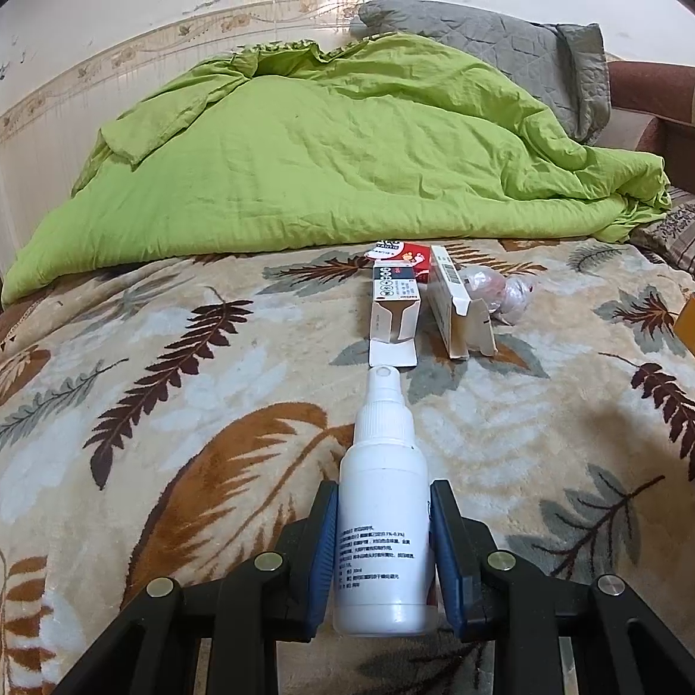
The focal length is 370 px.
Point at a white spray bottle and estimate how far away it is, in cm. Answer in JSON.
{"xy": [383, 524], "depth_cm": 9.6}
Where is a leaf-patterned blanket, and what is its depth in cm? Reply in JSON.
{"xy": [120, 417], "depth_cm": 20.0}
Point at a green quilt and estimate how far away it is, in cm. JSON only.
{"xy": [328, 155], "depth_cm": 48.0}
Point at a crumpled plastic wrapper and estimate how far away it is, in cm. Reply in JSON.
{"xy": [498, 289], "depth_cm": 28.2}
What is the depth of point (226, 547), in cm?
14.0
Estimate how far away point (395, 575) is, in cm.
8.7
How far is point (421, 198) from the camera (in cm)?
50.0
